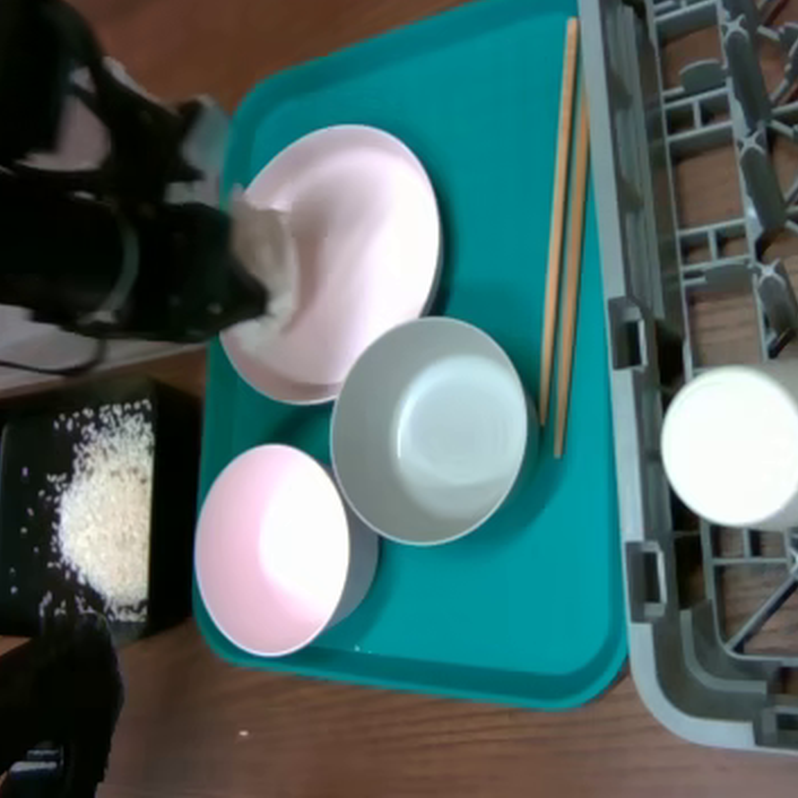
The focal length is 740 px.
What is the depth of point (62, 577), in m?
0.58
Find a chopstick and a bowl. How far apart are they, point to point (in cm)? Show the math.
Chopstick: at (559, 161), depth ≈ 41.7 cm
Bowl: at (430, 412), depth ≈ 43.4 cm
Gap across the image ≈ 16.1 cm
Depth gap = 43.4 − 41.7 = 1.7 cm
Total distance = √(gap across the image² + depth gap²) = √(16.1² + 1.7²) = 16.2 cm
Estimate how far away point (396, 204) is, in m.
0.47
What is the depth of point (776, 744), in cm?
24.1
